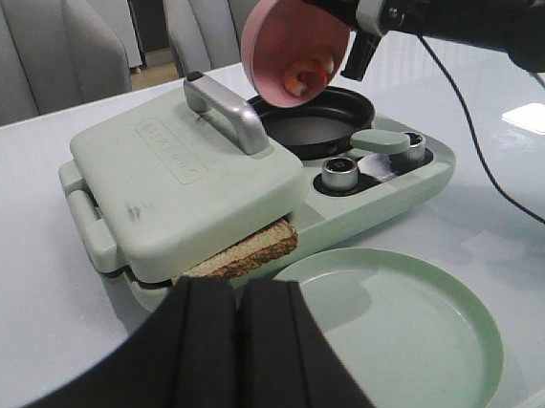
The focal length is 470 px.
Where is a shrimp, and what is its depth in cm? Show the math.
Location: (308, 74)
Edge pixels: (287, 89), (333, 59)
Apparent span = sqrt((333 - 287)^2 + (89 - 59)^2) = 55 px
True span: about 6.1 cm
Distance from the camera = focal length * true span / apparent span = 470 * 6.1 / 55 = 52.1 cm
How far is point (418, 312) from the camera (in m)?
0.387
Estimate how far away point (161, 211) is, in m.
0.378
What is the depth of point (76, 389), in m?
0.069
